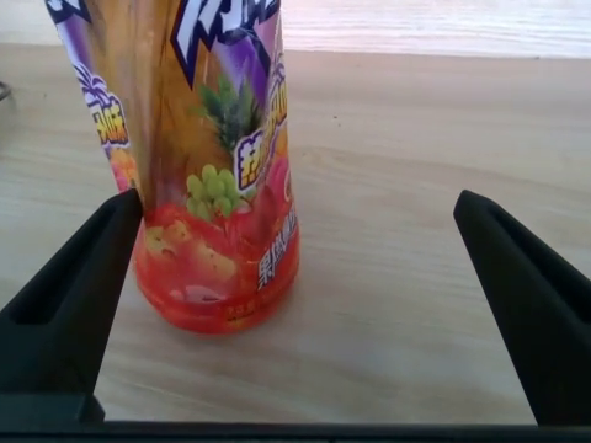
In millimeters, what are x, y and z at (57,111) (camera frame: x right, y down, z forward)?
(-206, -96, 338)

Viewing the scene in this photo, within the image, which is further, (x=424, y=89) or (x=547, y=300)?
(x=424, y=89)

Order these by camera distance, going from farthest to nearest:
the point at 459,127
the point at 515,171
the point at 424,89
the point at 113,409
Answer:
the point at 424,89
the point at 459,127
the point at 515,171
the point at 113,409

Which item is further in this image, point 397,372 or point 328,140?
point 328,140

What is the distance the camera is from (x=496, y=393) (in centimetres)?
13.3

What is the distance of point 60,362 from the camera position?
71 millimetres

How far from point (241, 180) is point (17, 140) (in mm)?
275

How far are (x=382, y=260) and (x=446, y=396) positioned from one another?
0.07m

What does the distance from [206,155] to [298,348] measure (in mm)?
82

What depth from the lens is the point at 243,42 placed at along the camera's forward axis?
3.44 inches

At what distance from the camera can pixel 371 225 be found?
0.20 meters

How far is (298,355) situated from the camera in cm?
14.6

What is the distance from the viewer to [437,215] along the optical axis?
0.21 m

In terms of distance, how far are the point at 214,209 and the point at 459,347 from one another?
100 millimetres

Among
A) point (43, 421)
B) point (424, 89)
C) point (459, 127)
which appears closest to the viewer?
point (43, 421)

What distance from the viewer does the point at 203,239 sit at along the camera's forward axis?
12.5 cm

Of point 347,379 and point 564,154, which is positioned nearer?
point 347,379

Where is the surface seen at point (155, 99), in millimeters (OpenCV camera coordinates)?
(-32, -28, 91)

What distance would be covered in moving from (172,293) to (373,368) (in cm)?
7.4

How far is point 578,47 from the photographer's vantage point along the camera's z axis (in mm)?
377

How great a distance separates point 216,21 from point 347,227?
0.446 ft

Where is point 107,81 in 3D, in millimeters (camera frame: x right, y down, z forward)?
(-44, -33, 91)

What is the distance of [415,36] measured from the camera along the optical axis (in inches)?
16.11
